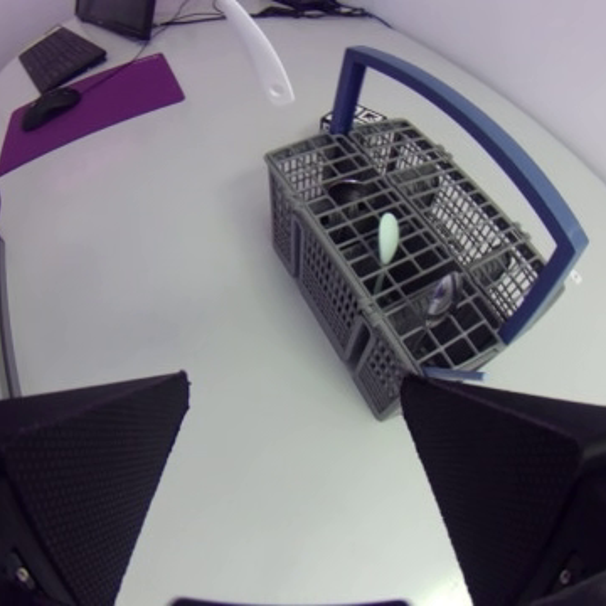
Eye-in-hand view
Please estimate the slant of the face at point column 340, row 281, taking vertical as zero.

~3°

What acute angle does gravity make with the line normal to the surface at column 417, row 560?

~0°

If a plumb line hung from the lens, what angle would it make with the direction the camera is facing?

~29°

